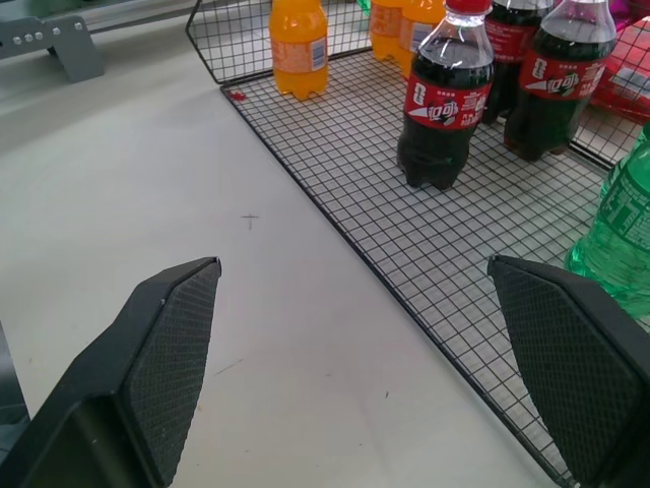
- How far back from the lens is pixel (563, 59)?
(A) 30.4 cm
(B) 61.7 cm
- A
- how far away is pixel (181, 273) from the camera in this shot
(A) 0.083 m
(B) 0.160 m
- A
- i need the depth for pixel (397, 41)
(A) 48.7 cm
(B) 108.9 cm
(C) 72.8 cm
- A
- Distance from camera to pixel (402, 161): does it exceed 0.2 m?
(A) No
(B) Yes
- B
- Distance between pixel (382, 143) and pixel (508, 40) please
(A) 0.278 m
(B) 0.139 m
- B
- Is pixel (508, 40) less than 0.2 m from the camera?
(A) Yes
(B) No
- B
